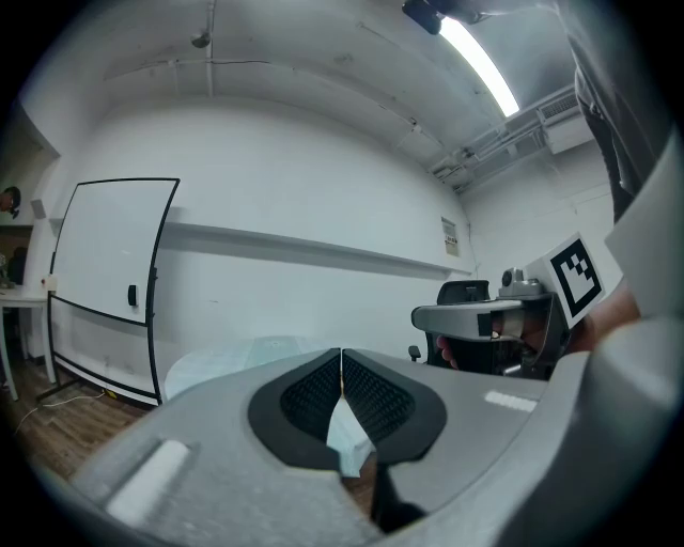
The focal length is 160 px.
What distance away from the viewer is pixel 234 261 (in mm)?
1078

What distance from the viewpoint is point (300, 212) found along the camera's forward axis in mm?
1199

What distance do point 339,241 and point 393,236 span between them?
2.068ft

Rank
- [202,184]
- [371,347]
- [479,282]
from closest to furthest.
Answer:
[479,282] → [202,184] → [371,347]

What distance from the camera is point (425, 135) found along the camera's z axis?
1606mm

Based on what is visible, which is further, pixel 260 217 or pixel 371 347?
pixel 371 347

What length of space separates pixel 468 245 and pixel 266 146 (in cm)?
321.4

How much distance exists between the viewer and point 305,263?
4.297ft

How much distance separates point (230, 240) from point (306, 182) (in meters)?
0.78

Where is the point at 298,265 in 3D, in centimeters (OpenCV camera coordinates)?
(-34.8, -4.5, 128.4)

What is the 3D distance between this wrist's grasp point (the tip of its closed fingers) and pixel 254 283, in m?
1.21

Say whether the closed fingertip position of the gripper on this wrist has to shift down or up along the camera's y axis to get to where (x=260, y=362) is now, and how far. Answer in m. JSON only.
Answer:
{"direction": "down", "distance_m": 0.374}

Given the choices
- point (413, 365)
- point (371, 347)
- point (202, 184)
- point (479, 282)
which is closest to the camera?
point (413, 365)

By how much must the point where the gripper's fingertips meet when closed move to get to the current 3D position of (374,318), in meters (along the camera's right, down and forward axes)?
(0.311, 0.412, 1.398)

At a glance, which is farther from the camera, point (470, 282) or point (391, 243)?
point (391, 243)

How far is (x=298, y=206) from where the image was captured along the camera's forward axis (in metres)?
1.20

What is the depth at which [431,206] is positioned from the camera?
203.0 centimetres

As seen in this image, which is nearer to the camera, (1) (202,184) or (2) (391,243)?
(1) (202,184)

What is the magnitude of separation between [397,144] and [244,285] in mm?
2516

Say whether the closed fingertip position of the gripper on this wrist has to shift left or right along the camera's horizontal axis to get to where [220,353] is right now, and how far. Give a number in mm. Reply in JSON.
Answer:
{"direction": "left", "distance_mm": 628}

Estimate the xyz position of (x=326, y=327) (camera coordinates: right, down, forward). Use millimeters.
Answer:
(-126, 473, 1302)

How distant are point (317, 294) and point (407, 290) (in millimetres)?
1041

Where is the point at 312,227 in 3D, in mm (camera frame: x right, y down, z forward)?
(-226, -344, 1222)

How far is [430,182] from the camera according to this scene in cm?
218.1

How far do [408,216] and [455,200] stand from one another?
1703mm

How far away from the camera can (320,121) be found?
1.45 m

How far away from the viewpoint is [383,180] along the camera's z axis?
1.67m
